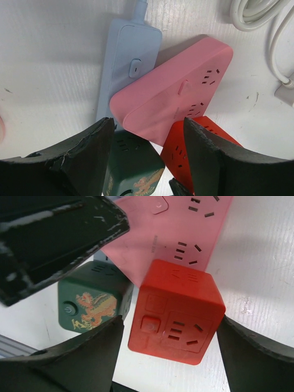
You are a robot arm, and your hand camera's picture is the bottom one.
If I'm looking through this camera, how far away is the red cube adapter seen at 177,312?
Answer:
11.3 centimetres
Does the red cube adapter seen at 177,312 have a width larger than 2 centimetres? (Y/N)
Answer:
Y
